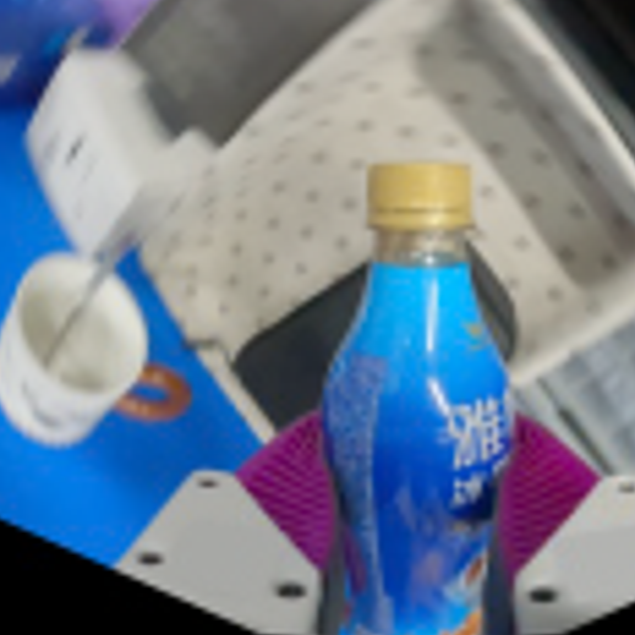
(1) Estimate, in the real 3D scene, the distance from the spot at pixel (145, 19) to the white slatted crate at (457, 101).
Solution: 36.1 centimeters
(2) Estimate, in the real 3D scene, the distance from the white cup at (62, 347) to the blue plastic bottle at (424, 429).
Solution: 32.6 centimeters
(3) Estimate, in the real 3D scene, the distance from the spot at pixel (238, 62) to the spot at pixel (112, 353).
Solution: 32.1 centimeters
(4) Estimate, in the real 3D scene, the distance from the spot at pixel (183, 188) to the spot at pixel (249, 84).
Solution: 13.1 centimeters
